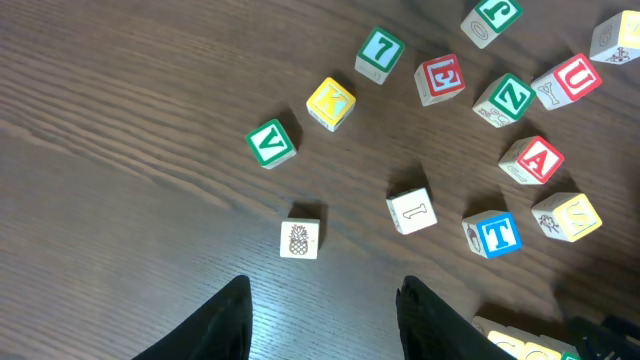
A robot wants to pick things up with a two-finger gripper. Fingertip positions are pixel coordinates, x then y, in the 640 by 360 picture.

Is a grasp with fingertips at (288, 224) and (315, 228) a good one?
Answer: No

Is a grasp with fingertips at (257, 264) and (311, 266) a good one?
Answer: No

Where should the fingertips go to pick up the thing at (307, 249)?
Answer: [[272, 234], [330, 236]]

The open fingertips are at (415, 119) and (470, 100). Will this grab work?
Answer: No

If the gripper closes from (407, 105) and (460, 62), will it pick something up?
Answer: Yes

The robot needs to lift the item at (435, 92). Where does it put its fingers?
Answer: [[419, 61], [443, 110]]

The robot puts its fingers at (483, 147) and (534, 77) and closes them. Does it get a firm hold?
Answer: No

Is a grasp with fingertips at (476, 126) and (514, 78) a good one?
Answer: Yes

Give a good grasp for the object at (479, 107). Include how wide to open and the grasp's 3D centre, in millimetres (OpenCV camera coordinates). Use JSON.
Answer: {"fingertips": [[472, 86], [522, 121]], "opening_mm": 53, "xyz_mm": [155, -68, 285]}

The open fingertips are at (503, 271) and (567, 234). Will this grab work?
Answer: No

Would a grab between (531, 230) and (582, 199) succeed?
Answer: Yes

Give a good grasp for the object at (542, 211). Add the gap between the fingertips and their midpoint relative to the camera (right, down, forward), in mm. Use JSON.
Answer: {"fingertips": [[545, 184], [566, 246]], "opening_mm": 57, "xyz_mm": [204, 30, 281]}

